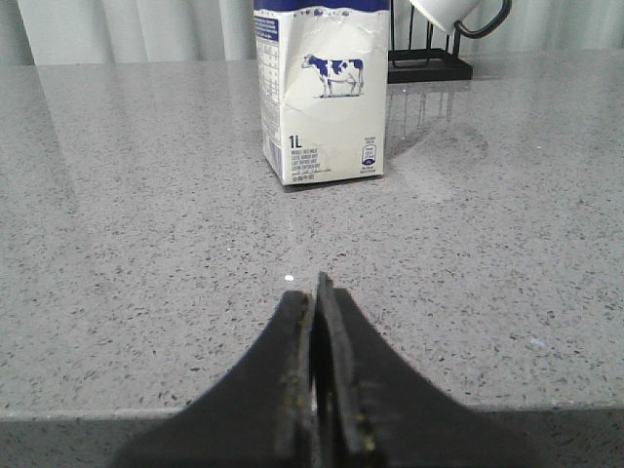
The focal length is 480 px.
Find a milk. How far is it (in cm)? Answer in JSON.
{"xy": [322, 48], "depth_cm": 28.9}
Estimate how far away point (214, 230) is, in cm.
28.4
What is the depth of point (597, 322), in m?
0.206
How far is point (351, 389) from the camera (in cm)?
7.3
